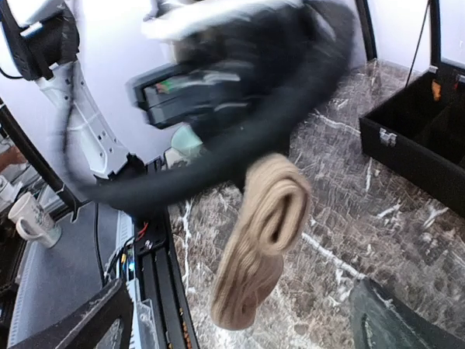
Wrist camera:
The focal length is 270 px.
Of the two sideways gaps around the black case near (438, 143), is the gap to the left border the larger one? Answer in JSON.
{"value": "yes"}
Would you be wrong to say the black case near (438, 143) is in neither the centre nor the left of the picture? Answer in JSON.
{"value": "no"}
